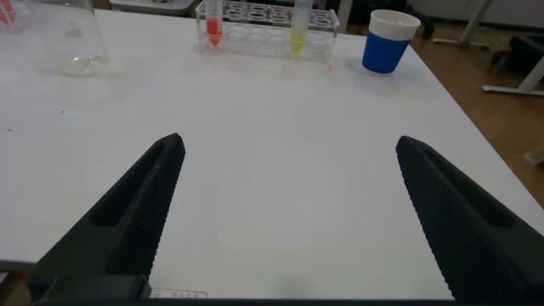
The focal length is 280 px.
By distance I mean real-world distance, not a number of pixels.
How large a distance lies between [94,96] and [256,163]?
0.25 m

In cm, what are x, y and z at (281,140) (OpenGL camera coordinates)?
(1.5, 1.9, -34.3)

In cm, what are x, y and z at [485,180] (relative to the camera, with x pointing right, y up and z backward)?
(25.0, -2.9, -31.6)

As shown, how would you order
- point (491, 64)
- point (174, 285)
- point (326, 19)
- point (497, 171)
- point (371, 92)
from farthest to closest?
point (491, 64), point (326, 19), point (371, 92), point (497, 171), point (174, 285)

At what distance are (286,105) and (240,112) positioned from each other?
2.74 inches

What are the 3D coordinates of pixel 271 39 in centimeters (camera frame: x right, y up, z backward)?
(0.3, 20.9, -49.4)

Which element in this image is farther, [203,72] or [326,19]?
[326,19]

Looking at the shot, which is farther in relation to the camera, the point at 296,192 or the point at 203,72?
the point at 203,72

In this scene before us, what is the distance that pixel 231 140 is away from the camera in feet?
1.10

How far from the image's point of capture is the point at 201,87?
1.371 ft

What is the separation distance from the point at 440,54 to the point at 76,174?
2997 mm

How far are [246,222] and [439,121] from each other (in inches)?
12.72

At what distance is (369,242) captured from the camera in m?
0.25

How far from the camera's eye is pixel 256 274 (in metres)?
0.22

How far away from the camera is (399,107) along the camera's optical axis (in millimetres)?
418

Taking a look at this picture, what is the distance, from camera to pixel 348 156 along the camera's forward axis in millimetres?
331

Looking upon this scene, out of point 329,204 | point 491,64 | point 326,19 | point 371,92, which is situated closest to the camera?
point 329,204

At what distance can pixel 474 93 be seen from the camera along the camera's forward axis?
2.01 metres

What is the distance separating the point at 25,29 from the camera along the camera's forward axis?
0.51 m

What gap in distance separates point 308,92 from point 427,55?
2582 mm

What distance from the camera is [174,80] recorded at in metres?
0.43

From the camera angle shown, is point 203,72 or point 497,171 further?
point 203,72

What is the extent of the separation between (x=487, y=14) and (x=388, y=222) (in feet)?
13.80
